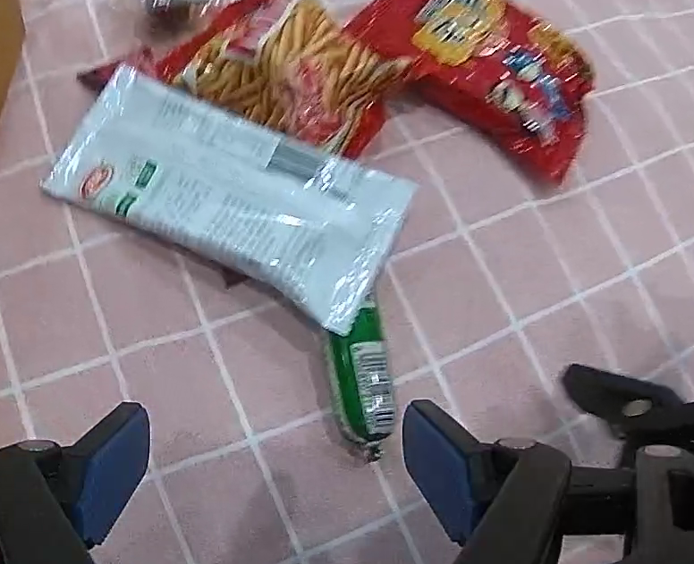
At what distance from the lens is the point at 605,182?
12.00 inches

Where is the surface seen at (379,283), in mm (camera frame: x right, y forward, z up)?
(13, 263, -1)

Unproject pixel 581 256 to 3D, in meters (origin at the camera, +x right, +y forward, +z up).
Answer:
(0.106, 0.286, 0.011)

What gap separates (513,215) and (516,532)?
225mm

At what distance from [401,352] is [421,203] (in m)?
0.067

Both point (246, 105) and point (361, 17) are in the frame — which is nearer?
point (246, 105)

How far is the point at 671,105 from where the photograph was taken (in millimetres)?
337

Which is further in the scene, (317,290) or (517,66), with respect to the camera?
(517,66)

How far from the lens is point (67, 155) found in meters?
0.250

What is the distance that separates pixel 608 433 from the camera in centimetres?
25.5

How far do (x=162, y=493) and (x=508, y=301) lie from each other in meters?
0.156

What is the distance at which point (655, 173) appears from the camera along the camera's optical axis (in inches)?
12.38

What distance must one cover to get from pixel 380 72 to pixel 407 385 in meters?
0.123

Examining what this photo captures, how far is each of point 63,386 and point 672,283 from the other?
0.270 metres

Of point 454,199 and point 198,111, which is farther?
point 454,199

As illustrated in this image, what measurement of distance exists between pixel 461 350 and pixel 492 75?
124 mm

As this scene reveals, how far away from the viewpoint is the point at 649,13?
36.7 centimetres

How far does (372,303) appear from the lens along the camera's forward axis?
0.780ft

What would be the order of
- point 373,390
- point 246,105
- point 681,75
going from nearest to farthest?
point 373,390 < point 246,105 < point 681,75

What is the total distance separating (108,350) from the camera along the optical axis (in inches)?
9.15

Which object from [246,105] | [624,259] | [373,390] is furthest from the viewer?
[624,259]

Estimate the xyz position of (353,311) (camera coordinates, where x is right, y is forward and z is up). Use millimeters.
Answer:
(2, 228, -10)

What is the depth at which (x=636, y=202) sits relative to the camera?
0.999 feet
